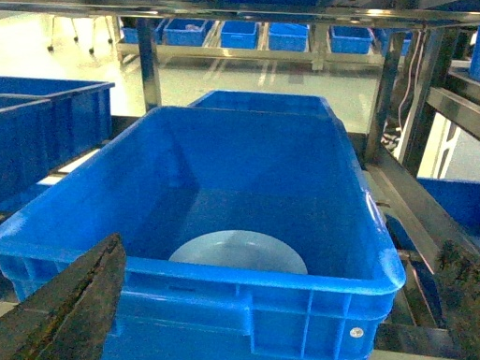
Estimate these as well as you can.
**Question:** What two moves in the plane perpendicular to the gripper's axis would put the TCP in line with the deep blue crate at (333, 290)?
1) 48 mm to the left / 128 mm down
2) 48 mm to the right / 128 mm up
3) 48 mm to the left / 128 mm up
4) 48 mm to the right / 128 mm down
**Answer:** 4

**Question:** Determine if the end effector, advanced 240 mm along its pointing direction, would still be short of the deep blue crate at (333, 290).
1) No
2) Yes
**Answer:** 1

